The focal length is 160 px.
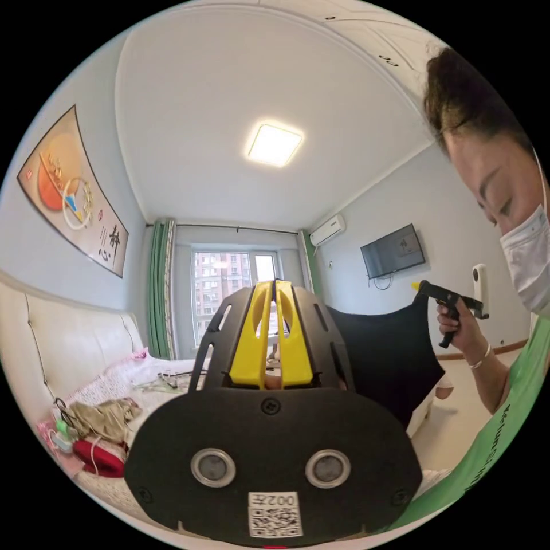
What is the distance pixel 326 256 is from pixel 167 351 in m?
3.60

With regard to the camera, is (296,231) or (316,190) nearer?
(316,190)

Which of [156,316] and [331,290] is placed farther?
[331,290]

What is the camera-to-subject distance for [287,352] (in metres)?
0.07

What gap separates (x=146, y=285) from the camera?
2237 mm

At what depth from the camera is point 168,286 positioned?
237.3 cm

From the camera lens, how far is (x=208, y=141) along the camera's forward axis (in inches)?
54.79

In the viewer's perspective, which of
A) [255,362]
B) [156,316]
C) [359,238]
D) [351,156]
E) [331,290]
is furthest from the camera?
[331,290]

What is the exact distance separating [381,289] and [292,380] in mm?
2853

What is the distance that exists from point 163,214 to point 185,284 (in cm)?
136.2

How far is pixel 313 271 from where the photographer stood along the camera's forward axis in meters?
3.62

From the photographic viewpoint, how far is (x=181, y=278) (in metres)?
2.67

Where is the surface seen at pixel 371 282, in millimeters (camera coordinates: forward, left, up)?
(2522, -1604, -35)

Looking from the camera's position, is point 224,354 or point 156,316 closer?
point 224,354

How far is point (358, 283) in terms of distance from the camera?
109.04 inches

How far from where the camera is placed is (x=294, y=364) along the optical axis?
66mm

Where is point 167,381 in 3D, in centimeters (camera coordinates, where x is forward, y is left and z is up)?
(104.5, 95.5, -87.3)

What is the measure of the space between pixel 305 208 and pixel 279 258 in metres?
1.24

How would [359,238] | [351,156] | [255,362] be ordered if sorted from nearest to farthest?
[255,362]
[351,156]
[359,238]

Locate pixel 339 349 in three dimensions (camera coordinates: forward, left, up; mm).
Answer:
(72, -30, -34)

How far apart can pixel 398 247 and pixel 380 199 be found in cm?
93.8

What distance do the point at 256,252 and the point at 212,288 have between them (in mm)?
1266

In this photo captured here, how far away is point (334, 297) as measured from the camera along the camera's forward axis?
129.37 inches
